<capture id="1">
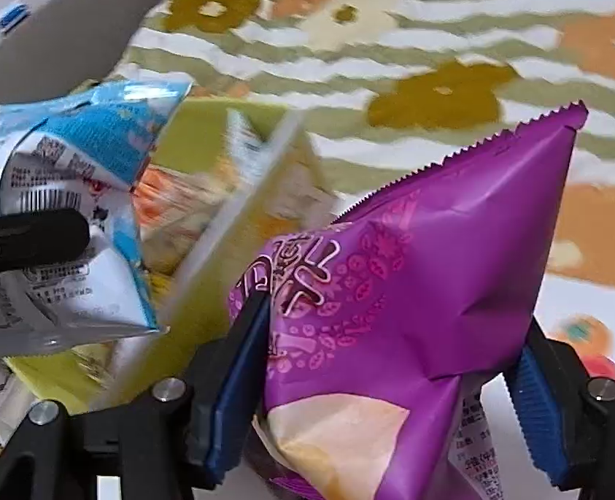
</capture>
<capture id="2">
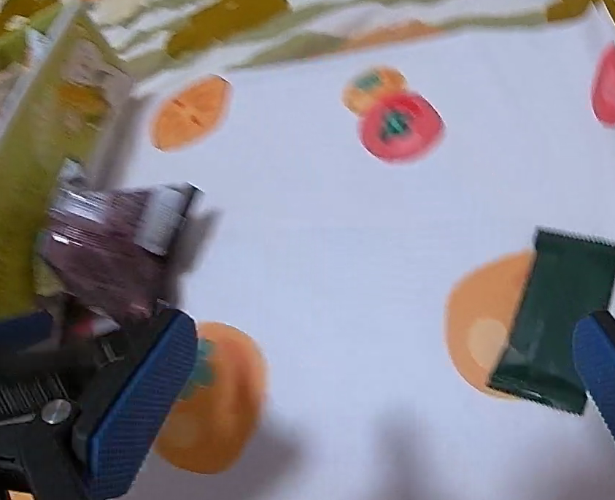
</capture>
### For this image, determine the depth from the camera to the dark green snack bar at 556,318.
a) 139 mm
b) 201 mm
b)

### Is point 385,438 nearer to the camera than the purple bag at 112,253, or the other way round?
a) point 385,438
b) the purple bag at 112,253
a)

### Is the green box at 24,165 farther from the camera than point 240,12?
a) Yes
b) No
b)

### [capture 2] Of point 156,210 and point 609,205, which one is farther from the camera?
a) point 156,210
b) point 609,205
a)

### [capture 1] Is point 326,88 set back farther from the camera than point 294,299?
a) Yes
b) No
a)

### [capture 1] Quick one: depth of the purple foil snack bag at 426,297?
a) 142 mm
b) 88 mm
b)

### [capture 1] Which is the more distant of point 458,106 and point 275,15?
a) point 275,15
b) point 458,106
a)

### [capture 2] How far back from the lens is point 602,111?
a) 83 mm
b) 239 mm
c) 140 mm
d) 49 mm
b)

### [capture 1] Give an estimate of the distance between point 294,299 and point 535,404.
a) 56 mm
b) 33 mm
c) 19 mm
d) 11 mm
a)

